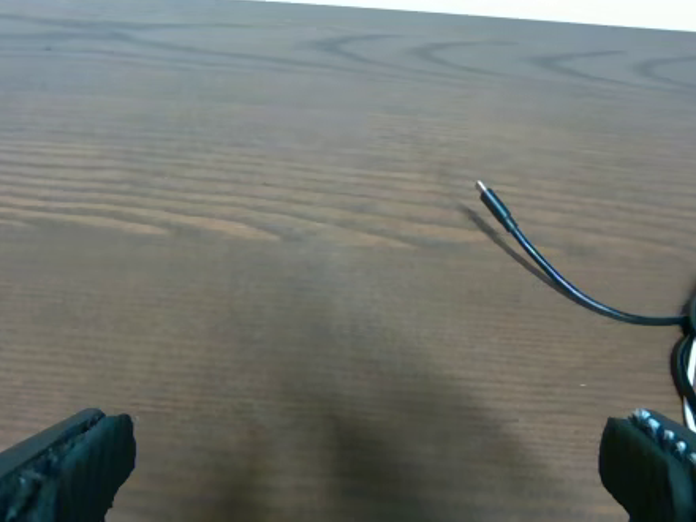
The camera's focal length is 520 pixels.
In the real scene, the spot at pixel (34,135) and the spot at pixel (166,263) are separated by 0.160 m, point to point.
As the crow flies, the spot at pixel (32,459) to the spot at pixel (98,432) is 0.016 m.
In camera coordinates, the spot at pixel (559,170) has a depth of 0.340 m.
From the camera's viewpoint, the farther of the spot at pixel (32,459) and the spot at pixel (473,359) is the spot at pixel (473,359).
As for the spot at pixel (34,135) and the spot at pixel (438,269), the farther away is the spot at pixel (34,135).
